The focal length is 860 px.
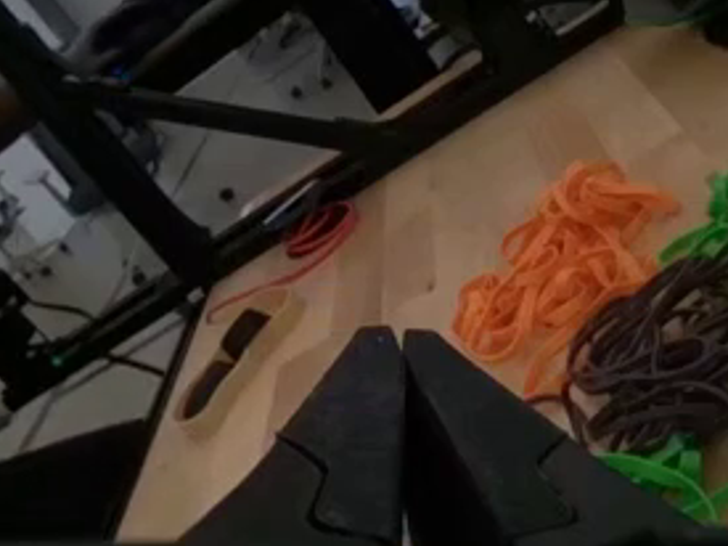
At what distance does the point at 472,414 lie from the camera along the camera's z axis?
79 mm

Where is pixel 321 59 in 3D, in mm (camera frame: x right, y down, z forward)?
(-59, -293, 1158)

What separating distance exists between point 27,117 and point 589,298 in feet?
1.937

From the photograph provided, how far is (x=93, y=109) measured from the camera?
0.772 meters

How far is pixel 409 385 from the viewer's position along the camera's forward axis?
0.285 feet

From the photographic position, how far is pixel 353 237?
70.0 cm

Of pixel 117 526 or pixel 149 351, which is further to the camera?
pixel 149 351

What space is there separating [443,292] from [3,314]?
0.535m

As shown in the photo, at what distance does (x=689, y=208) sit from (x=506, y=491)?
1.355ft

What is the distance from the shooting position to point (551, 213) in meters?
0.478

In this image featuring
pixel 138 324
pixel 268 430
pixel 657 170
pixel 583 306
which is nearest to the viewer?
pixel 583 306

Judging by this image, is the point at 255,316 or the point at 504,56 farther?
the point at 504,56

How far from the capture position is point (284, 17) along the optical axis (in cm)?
115.1

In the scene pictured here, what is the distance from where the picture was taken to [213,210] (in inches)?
36.57

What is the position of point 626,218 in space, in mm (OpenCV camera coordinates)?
(138, -29, 461)

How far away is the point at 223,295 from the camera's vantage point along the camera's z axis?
2.579ft

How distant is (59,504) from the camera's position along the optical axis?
0.644 meters

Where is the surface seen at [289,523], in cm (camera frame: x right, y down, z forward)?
(-0.5, 1.7, 6.0)

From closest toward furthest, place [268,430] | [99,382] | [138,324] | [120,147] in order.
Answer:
[268,430] → [120,147] → [138,324] → [99,382]

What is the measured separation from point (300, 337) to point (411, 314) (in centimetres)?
10.8

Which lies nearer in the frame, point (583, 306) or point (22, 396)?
point (583, 306)

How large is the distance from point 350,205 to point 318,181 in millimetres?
58

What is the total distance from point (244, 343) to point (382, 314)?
0.402ft
